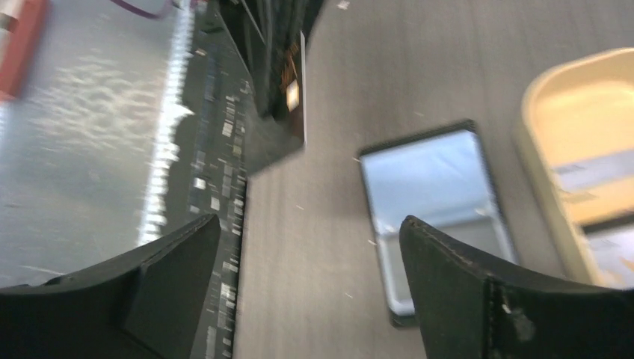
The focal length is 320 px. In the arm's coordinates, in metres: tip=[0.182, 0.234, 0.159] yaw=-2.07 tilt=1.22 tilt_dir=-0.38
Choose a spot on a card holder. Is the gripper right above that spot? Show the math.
Card holder: pixel (434, 202)
Where the gripper would land: (361, 255)
Offset right in the picture ≈ 0.064 m
Offset up in the picture ≈ 0.039 m
Picture right, in the arm's axes = (cos(yaw), sin(yaw)) = (cos(-2.07), sin(-2.07)) = (-0.479, -0.878)
Picture up, in the arm's axes = (-sin(yaw), cos(yaw)) = (0.878, -0.479)
Move = offset right × picture right + offset up × picture up = 0.064 × (-0.479, -0.878) + 0.039 × (0.878, -0.479) = (0.004, -0.075) m
Goal = tip + move = (0.182, 0.234) + (0.004, -0.075) = (0.186, 0.159) m
Distance to move = √(0.004² + (-0.075)²) = 0.075 m
Lined up (within 0.02 m)? 0.075 ≥ 0.02, so no
